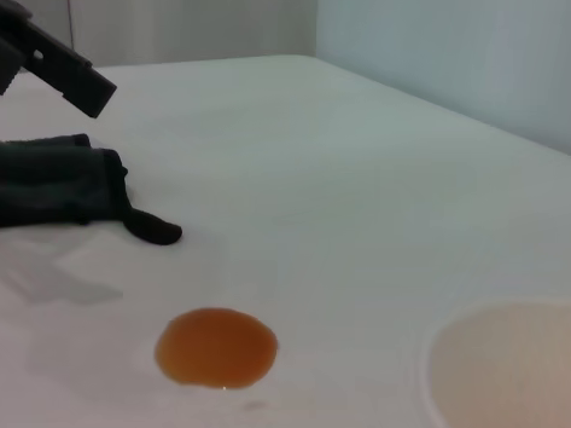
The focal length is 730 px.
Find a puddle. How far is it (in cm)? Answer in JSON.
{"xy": [215, 347], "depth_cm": 29.1}
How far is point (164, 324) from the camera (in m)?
0.304
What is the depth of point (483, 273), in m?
0.368
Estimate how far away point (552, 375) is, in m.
0.292
